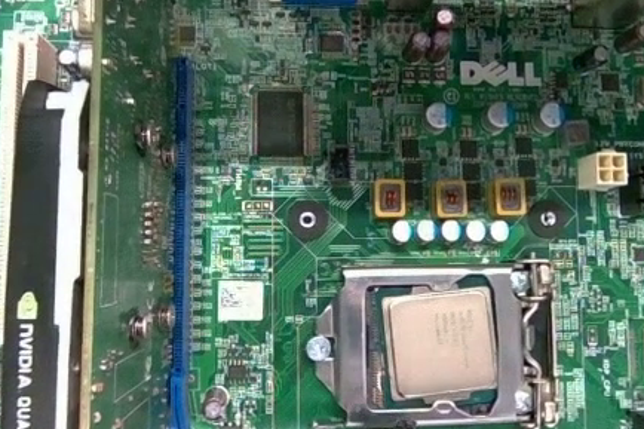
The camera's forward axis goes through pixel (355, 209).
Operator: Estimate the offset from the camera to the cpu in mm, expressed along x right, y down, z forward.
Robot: [25, 39, 173]
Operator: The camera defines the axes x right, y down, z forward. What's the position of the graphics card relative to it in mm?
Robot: [-56, 14, 102]
